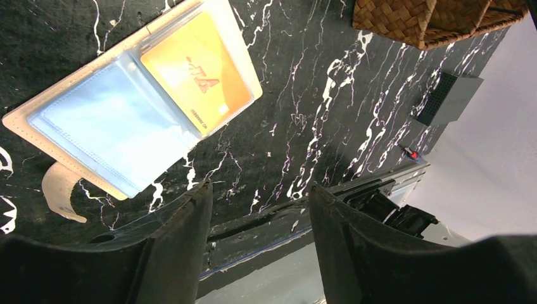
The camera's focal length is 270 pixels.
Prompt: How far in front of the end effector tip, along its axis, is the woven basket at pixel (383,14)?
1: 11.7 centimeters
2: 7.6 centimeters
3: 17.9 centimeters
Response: 3: 17.9 centimeters

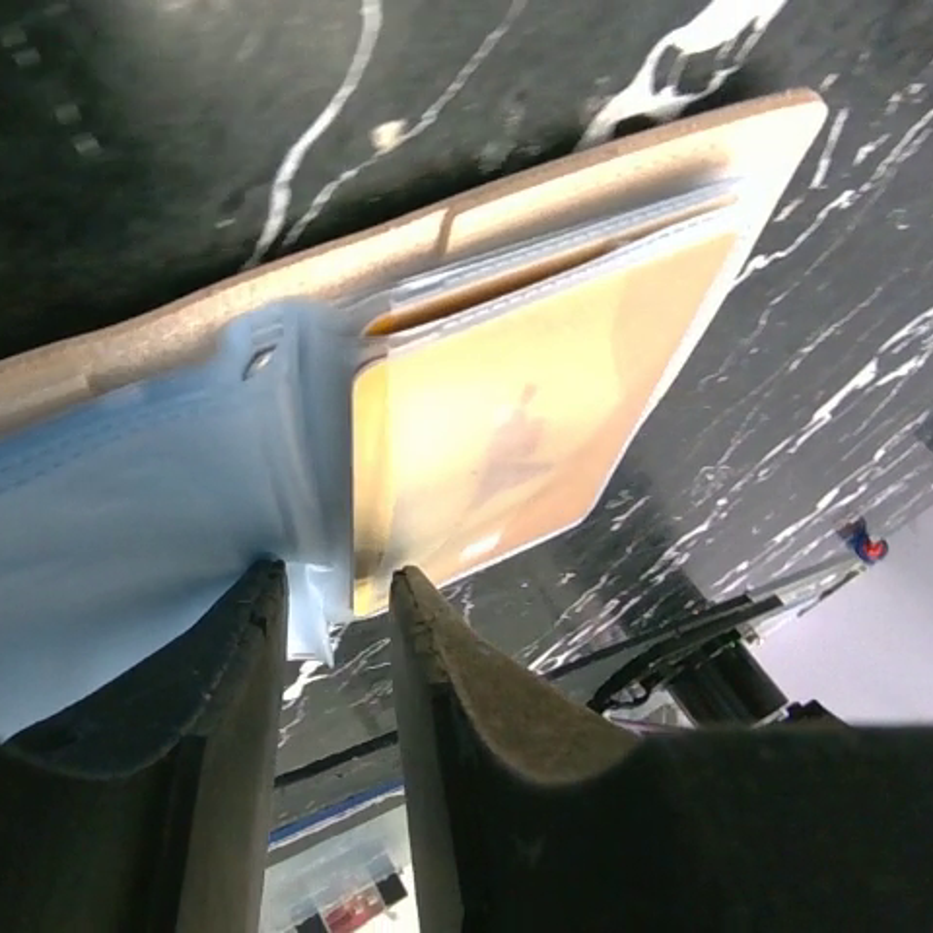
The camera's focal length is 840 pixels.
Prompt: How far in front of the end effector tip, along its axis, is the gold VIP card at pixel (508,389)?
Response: 0.9 centimeters

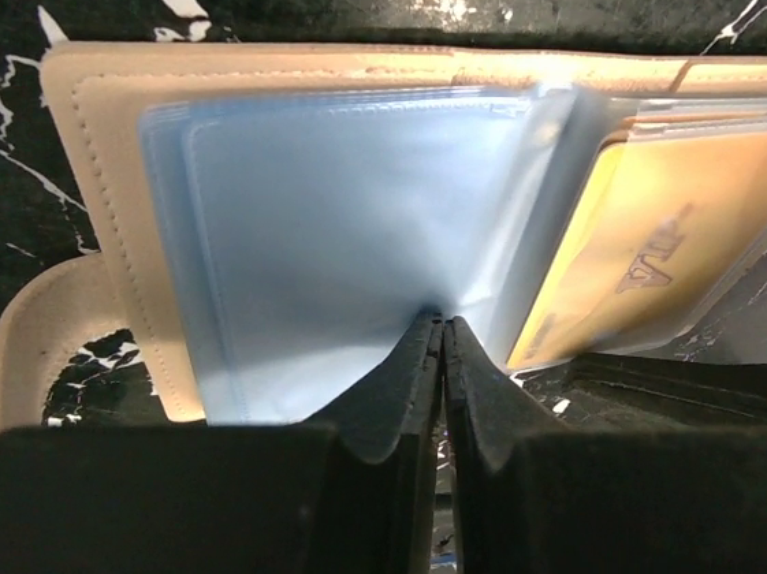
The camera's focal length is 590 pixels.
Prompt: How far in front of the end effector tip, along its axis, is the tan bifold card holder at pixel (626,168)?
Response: 1.2 centimeters

